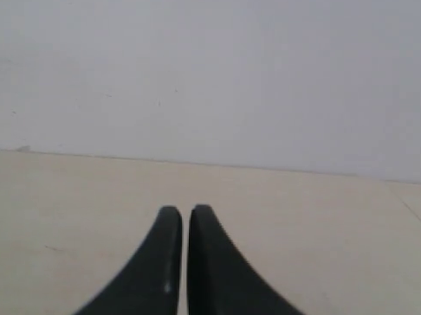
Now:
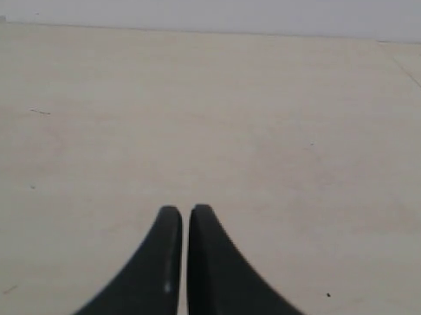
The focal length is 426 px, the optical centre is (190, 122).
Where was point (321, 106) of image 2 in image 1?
[331, 247]
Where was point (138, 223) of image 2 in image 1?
out of view
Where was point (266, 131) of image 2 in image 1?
[276, 275]
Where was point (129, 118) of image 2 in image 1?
hidden
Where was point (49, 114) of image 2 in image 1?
[62, 250]
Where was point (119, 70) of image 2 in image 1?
[132, 202]
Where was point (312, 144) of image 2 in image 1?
[323, 291]
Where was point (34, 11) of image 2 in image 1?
[56, 142]
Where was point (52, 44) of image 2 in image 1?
[70, 174]
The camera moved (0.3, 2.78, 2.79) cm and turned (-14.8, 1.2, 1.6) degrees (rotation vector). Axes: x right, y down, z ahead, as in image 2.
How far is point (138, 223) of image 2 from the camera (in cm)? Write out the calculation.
Match in image 1: out of view, so can't triangulate
Estimated depth ~ 34.1 cm
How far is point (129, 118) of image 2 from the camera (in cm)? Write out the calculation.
Match in image 1: hidden, so can't triangulate
Estimated depth ~ 46.6 cm
